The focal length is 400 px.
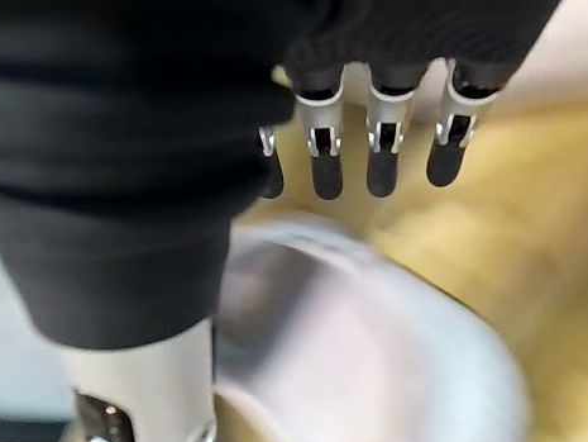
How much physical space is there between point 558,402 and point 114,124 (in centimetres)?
20.2

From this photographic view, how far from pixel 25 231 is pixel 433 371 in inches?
7.18

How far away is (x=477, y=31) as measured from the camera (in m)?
0.08

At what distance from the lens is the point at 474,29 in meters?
0.08

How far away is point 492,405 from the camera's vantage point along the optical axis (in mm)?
173

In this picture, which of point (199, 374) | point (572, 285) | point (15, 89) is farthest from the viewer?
point (572, 285)

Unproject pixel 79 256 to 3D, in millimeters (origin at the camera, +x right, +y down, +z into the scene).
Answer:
(-28, 5, 52)

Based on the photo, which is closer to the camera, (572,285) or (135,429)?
(135,429)

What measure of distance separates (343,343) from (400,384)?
35 millimetres

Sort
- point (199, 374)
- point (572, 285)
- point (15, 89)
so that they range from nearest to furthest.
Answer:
point (15, 89) < point (199, 374) < point (572, 285)

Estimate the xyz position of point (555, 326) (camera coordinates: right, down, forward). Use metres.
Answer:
(0.121, 0.048, 0.173)

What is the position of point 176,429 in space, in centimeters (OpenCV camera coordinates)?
(-2.1, 3.8, 6.8)

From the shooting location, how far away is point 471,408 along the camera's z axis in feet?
0.57

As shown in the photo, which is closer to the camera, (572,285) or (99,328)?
(99,328)

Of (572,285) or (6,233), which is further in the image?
(572,285)

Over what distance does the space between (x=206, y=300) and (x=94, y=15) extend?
0.126 ft

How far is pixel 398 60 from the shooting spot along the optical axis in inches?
3.12

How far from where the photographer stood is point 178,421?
68 millimetres

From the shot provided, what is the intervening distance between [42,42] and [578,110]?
0.21 m

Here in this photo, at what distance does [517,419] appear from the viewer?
0.556 feet

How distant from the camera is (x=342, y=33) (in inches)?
2.81

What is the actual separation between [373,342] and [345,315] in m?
0.02

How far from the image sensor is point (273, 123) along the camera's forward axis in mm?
66
